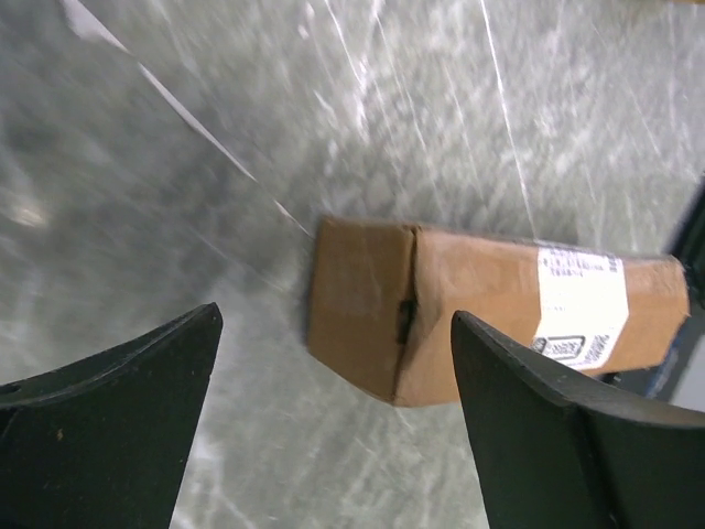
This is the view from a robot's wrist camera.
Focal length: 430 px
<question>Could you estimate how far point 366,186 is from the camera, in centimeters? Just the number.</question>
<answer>23.3</answer>
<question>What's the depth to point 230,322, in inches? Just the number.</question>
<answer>8.0</answer>
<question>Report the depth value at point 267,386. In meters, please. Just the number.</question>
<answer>0.219</answer>
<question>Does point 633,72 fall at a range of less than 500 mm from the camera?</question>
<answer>Yes.</answer>
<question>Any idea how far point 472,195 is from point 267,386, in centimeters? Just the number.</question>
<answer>17.0</answer>
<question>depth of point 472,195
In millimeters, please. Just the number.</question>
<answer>275</answer>
